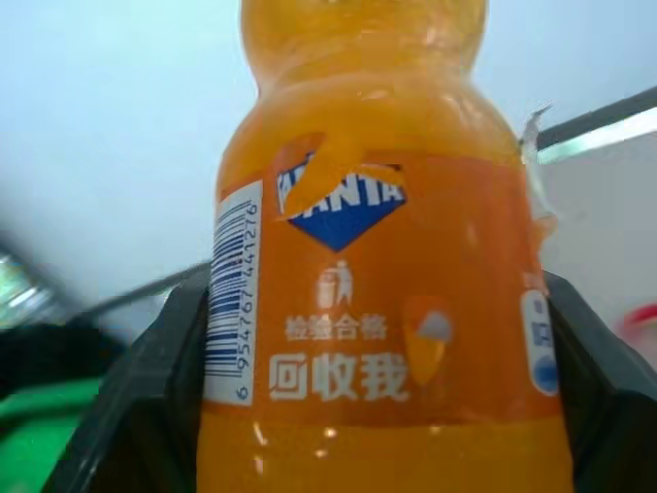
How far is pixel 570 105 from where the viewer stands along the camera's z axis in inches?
18.95

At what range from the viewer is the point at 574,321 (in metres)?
0.069

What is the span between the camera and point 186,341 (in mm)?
66

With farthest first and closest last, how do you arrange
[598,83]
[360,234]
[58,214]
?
[58,214], [598,83], [360,234]

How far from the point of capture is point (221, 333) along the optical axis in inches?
2.49

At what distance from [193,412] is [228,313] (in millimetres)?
17

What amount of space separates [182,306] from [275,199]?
2.7 centimetres

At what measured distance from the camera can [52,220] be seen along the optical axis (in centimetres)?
81.7

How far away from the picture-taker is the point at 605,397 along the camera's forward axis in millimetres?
61

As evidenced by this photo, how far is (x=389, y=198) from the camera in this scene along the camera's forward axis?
5.9 centimetres

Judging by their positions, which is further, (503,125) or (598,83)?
(598,83)

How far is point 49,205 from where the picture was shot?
2.607ft

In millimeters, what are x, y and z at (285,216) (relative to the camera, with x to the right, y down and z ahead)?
(-6, -5, 60)

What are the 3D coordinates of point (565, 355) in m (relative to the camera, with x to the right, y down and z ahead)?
(0.039, 0.018, 0.067)

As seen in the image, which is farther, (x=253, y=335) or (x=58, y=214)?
(x=58, y=214)

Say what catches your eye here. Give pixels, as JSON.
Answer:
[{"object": "orange-drink bottle", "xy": [386, 308]}]
